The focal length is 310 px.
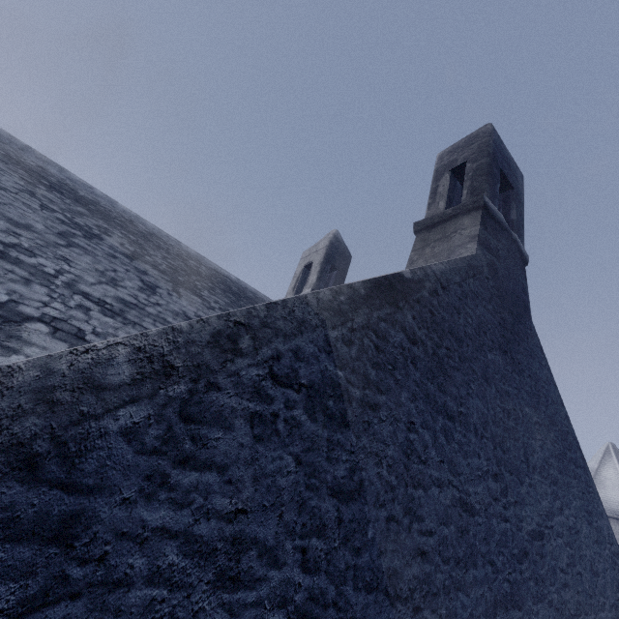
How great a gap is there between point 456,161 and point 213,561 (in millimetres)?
7544

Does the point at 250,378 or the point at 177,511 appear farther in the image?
the point at 250,378

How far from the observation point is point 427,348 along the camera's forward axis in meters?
3.17

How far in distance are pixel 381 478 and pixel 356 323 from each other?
1.22 m

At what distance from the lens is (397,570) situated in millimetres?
2373

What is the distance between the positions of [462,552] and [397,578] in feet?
3.60

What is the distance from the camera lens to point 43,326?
11.2 feet

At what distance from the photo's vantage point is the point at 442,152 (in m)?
7.10

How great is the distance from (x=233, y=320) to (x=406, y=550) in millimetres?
2318

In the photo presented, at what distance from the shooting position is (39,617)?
1.12 meters

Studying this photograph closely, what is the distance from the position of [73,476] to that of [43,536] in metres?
0.20

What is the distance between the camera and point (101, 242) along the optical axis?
5641 millimetres

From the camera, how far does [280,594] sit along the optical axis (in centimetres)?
173

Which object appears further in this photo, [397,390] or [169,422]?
[397,390]

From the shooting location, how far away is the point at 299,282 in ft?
36.8

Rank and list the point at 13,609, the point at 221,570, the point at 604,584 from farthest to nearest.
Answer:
1. the point at 604,584
2. the point at 221,570
3. the point at 13,609

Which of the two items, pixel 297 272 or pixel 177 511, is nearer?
pixel 177 511

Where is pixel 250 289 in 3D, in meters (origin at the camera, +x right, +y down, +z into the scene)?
(-1.77, -0.60, 9.38)

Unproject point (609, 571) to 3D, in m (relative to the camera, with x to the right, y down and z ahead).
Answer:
(4.89, 4.26, 5.04)

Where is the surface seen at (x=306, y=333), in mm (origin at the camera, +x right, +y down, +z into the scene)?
(-23, 164, 2139)

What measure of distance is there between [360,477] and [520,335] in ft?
13.6

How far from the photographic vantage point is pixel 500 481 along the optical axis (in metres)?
3.79

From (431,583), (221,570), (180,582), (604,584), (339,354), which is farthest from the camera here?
(604,584)
